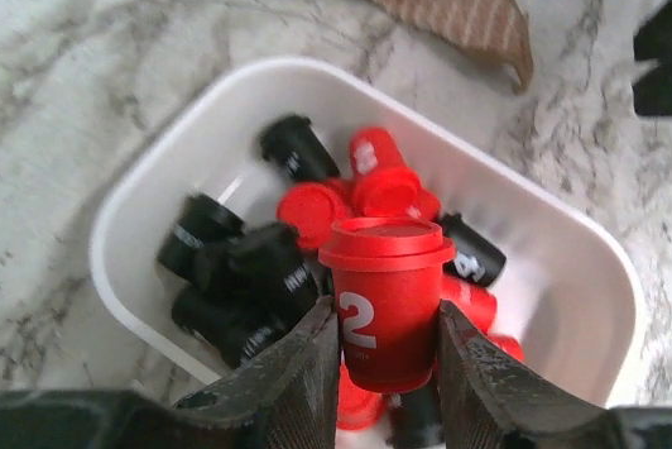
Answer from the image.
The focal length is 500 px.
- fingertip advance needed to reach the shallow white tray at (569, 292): 3.4 inches
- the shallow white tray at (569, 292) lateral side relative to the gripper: right
